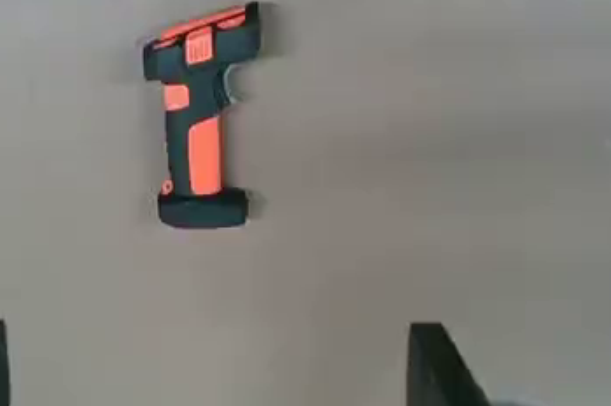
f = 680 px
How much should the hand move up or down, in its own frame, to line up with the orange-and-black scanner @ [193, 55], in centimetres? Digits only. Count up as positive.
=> 4.7
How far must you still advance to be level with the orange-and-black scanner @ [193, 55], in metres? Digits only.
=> 0.396
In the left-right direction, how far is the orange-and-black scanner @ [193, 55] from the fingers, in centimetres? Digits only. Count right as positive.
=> -4.2
